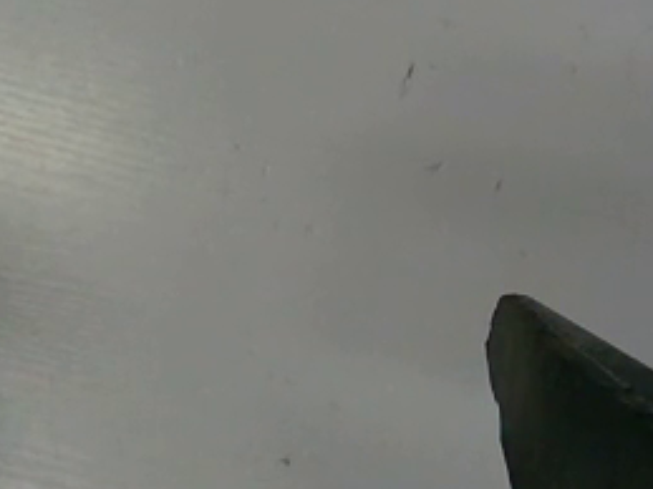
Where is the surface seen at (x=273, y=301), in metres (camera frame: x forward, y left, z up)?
(0.305, 0.017, -0.017)

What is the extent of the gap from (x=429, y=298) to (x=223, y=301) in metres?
0.063

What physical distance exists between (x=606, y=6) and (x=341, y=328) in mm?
128

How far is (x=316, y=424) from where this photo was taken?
30.3cm

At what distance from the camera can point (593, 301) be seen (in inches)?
12.00

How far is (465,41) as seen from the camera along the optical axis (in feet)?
1.012

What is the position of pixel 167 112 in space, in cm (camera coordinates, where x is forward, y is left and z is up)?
(30.8, 5.0, 4.2)

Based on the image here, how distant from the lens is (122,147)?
308 millimetres

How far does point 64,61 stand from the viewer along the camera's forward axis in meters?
0.309

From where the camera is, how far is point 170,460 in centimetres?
30.3

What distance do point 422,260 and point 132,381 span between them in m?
0.096

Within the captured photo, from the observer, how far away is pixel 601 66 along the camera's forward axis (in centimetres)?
30.8

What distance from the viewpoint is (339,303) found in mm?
305

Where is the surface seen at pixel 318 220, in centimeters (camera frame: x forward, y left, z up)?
(30.6, 0.3, 0.8)

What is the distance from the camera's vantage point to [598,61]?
308mm

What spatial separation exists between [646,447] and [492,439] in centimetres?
21.2

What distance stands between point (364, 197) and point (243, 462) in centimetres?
8.8

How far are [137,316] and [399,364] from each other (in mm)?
81
